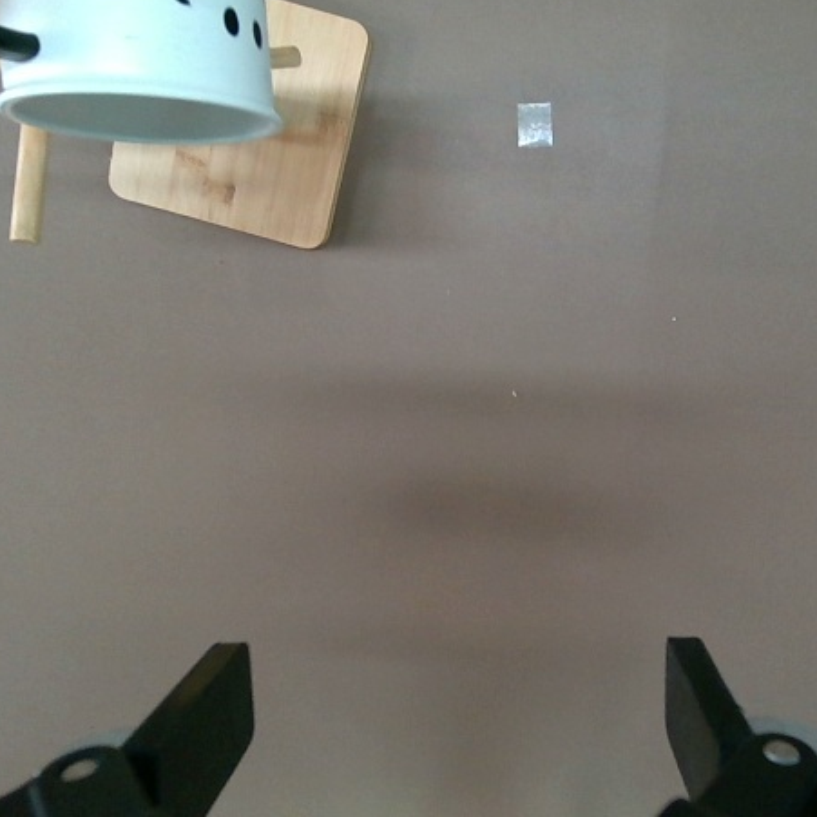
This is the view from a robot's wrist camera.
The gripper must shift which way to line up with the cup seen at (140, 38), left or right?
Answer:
left
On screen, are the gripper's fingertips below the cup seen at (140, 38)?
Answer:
yes
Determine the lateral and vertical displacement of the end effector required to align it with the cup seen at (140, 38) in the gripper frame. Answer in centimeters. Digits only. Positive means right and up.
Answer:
(-11, 17)
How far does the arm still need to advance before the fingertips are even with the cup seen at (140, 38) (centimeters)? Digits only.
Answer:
7
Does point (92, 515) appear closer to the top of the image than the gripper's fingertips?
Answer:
yes
